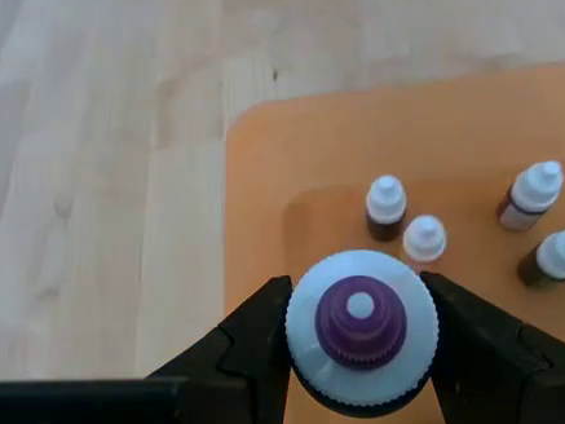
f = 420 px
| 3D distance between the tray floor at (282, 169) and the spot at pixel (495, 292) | 12.4 centimetres. |
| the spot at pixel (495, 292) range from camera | 18.4 centimetres. |
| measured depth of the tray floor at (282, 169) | 23.3 centimetres. |
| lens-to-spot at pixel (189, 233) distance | 23.0 centimetres. |
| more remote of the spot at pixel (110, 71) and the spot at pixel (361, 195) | The spot at pixel (110, 71). |
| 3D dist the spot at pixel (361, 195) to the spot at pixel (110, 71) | 19.5 centimetres. |
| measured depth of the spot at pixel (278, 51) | 26.8 centimetres. |
